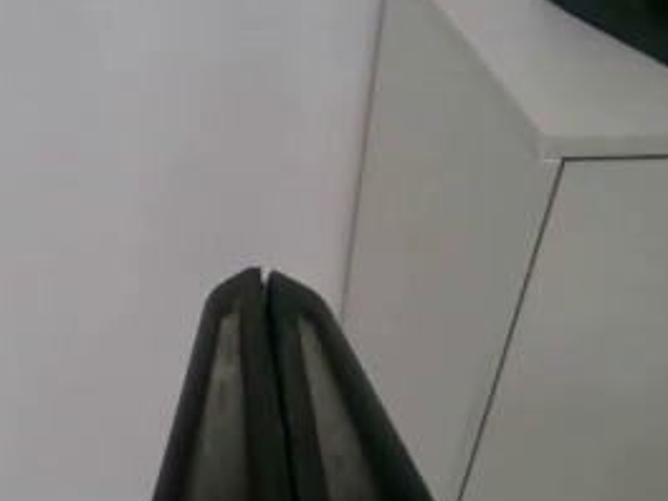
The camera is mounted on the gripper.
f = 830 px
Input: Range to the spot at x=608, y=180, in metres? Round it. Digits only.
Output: 0.33
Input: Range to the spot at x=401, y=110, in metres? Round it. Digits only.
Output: 0.50
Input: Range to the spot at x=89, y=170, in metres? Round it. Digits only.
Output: 0.57
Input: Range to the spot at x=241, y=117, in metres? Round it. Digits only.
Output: 0.56
